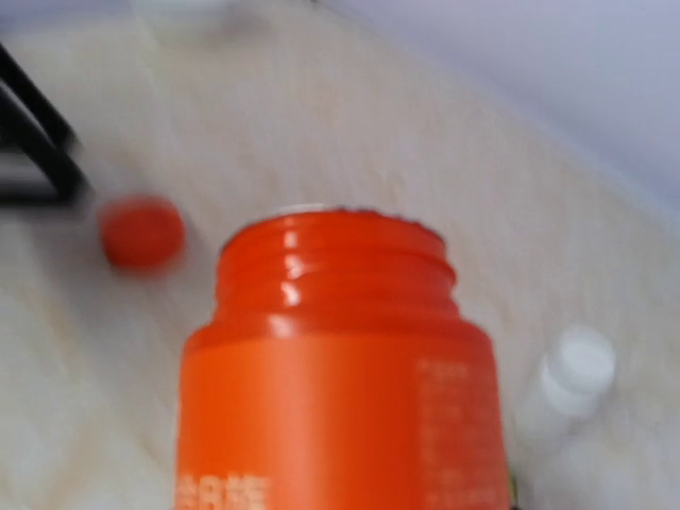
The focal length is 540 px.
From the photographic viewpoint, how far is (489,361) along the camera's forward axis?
0.075 m

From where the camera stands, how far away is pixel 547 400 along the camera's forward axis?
249 millimetres

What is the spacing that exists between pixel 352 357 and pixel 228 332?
1.7 centimetres

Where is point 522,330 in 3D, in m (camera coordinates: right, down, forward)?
(0.117, 0.047, 0.325)

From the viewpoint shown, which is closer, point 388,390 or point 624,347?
point 388,390

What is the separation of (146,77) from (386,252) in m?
0.500

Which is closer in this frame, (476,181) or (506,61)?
(476,181)

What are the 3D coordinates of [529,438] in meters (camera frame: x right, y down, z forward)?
(0.102, 0.096, 0.267)

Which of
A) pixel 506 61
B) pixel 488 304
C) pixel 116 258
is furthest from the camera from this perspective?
pixel 506 61

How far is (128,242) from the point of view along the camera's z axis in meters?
0.310

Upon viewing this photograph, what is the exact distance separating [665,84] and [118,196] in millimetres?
475

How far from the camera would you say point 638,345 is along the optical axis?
32.8 centimetres

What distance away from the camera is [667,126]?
1.473ft

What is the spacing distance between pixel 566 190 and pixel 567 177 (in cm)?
2.3

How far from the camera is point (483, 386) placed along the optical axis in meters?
0.071

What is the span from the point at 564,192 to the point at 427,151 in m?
0.125

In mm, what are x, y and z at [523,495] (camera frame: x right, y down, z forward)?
(93, 118, 246)

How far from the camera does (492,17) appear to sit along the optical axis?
563 mm

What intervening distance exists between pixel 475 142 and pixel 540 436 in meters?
0.301

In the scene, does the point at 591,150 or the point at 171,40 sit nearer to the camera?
the point at 591,150

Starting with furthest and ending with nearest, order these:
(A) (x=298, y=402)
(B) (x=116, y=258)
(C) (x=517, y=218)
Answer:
(C) (x=517, y=218) → (B) (x=116, y=258) → (A) (x=298, y=402)

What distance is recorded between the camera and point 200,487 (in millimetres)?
65

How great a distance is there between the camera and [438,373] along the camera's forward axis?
0.214 ft
